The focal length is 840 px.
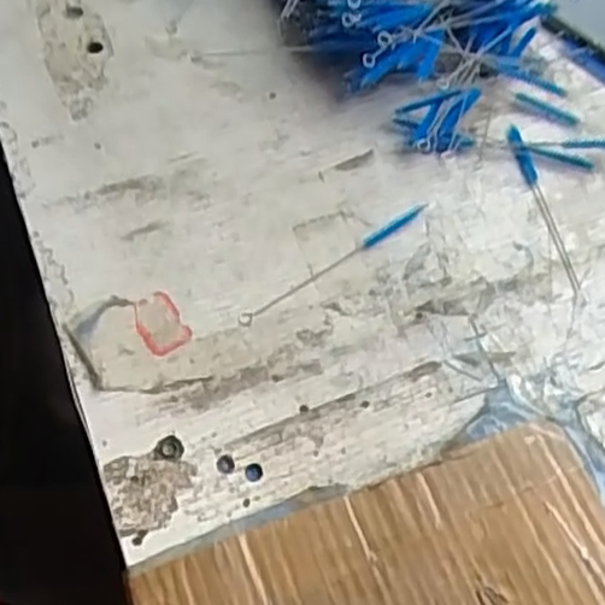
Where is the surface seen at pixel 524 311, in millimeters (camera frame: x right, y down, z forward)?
(122, 5, 459)

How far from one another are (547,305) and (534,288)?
0.013 meters

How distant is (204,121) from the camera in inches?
20.91

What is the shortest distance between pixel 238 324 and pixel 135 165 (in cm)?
12.6

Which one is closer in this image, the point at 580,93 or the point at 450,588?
the point at 450,588

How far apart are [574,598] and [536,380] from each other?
4.40 inches

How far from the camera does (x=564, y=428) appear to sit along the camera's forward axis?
0.422 m

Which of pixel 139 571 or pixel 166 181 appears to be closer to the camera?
pixel 139 571

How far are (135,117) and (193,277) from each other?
12.8cm

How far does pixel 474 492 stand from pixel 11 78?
384mm

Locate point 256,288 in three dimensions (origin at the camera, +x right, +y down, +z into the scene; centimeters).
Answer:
(-2.5, -0.8, 46.5)

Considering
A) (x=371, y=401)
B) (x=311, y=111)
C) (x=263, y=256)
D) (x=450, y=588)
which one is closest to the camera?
(x=450, y=588)

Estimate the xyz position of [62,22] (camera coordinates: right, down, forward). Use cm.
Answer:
(-16.2, -18.9, 57.6)

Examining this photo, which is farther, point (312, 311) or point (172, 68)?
point (172, 68)

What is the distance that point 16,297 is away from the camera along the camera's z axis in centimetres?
134.8

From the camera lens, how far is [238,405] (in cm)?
42.9

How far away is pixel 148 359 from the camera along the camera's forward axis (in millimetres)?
443

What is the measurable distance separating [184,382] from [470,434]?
0.485 feet

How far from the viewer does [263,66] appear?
1.769ft

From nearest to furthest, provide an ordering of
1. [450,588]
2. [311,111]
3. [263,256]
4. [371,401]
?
[450,588] → [371,401] → [263,256] → [311,111]

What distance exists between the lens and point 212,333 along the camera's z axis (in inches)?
17.74

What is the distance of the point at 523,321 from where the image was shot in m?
0.456

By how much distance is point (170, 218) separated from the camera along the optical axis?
1.596 ft
